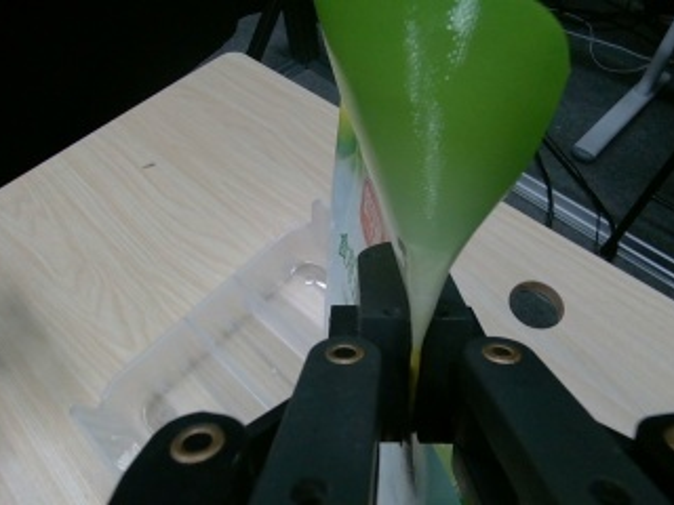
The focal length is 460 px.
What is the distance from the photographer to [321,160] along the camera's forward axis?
1.757ft

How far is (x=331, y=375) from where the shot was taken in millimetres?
69

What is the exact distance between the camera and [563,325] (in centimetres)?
39.9

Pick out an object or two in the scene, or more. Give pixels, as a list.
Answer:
- clear container (228, 339)

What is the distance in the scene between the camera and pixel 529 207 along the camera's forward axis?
1.21 metres

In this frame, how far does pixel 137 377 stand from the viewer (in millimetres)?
369

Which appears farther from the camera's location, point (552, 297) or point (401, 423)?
point (552, 297)

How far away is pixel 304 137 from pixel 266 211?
0.388 ft

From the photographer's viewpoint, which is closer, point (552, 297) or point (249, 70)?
point (552, 297)

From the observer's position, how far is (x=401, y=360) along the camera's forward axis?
0.08 metres

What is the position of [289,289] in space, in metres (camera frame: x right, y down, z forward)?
(-0.045, 0.035, 0.441)

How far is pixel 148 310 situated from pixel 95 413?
0.11 metres

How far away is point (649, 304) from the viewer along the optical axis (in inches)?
15.84

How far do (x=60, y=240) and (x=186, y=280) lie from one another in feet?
0.53

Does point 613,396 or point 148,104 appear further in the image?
point 148,104

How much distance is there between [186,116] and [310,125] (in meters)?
0.17

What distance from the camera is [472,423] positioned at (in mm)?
72

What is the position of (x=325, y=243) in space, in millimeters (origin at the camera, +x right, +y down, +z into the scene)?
(-10, -9, 435)
